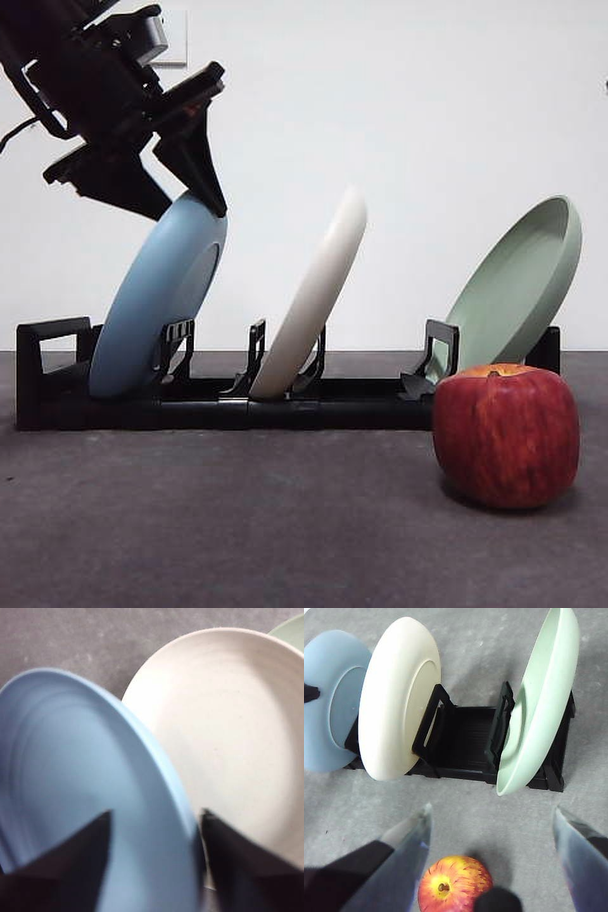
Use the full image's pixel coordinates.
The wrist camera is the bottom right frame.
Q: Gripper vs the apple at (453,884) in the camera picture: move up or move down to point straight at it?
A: The gripper should go down.
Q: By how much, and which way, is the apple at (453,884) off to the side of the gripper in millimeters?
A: Just about 37 mm left.
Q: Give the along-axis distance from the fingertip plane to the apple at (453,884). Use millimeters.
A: I'd say 95 mm.
